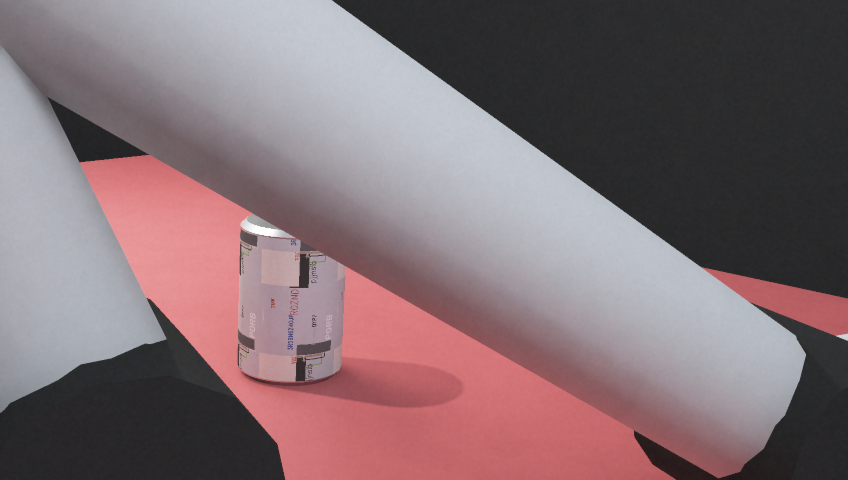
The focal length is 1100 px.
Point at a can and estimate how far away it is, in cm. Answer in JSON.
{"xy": [287, 308], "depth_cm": 74.0}
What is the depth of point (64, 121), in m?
4.727
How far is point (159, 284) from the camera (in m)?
0.979
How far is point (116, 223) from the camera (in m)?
1.197
